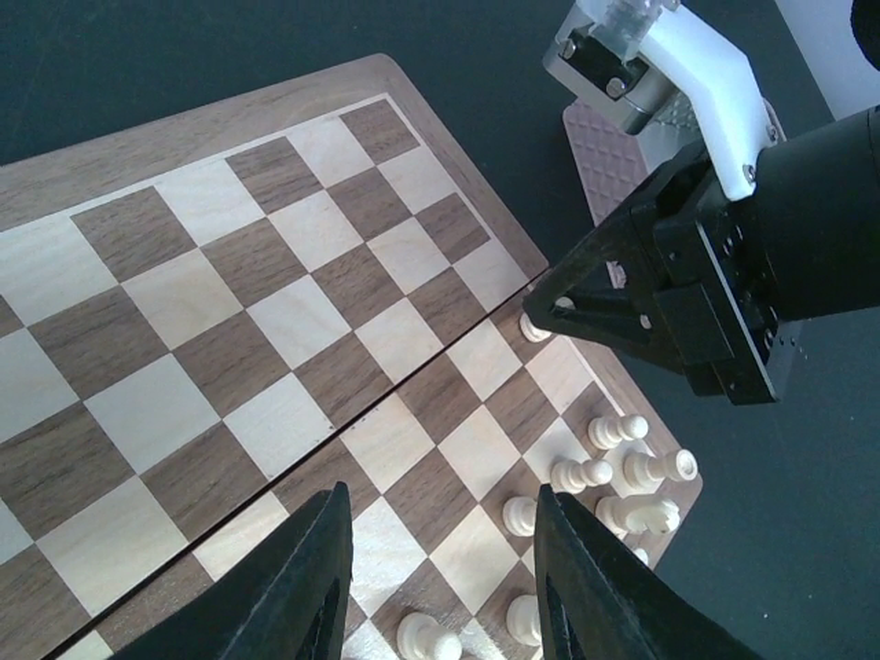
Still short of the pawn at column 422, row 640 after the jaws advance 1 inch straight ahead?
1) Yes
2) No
1
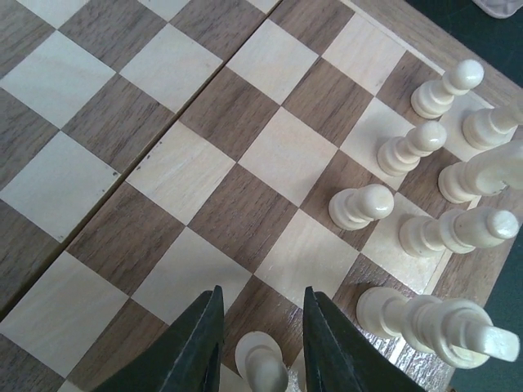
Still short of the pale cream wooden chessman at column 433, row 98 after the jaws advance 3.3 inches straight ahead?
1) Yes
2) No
2
